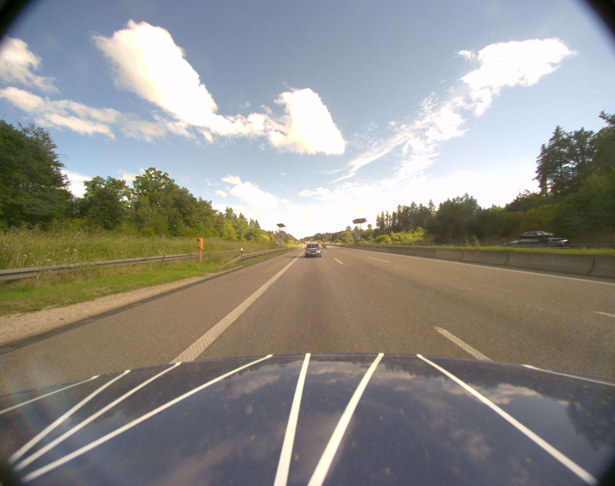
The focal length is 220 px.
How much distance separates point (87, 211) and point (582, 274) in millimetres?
61097

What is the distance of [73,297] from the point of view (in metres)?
6.38

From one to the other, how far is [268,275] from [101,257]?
9.47m

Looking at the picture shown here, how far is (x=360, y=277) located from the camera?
10295 millimetres

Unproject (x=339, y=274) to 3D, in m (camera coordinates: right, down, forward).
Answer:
(1.61, 1.52, 11.17)

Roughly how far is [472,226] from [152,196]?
3068 inches

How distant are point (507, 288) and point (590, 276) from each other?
420 centimetres

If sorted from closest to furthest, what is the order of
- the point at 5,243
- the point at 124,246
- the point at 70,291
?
1. the point at 70,291
2. the point at 5,243
3. the point at 124,246

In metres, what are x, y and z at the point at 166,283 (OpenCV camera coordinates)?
(-5.87, 1.60, 8.93)

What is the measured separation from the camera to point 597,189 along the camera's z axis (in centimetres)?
2741

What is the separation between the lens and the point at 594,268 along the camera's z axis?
8115 mm

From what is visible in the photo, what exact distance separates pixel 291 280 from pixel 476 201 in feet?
175

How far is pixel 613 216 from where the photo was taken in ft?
81.6

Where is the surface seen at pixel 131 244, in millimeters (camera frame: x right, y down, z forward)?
(-13286, -96, 16221)

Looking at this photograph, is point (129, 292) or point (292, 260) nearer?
point (129, 292)

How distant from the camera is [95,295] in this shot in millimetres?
6676

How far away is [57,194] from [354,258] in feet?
126

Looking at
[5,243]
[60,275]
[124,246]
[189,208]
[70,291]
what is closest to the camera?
[70,291]

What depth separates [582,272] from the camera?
842 centimetres

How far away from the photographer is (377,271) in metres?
12.2

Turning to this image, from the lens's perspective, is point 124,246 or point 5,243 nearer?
point 5,243

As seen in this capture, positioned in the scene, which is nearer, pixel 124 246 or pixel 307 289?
pixel 307 289

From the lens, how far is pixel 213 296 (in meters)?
7.25
